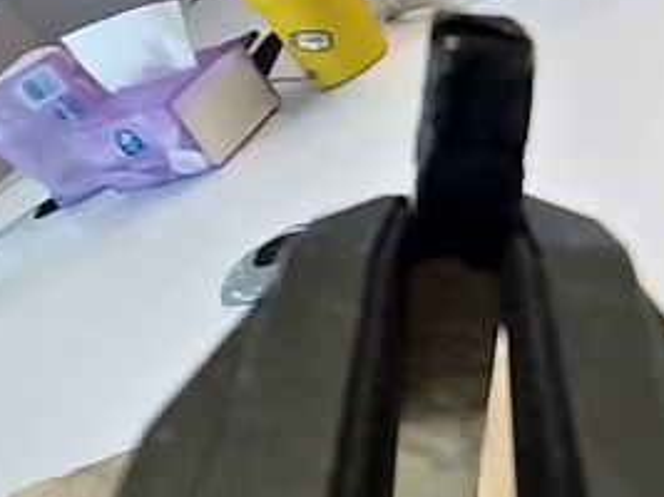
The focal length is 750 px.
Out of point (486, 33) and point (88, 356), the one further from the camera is point (88, 356).
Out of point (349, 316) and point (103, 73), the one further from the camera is point (103, 73).
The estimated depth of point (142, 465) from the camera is seven centimetres.
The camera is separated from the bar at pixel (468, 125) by eight centimetres.
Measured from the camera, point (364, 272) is eight centimetres away.
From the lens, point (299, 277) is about eight centimetres away.
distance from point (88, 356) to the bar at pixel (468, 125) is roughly thirty-one centimetres
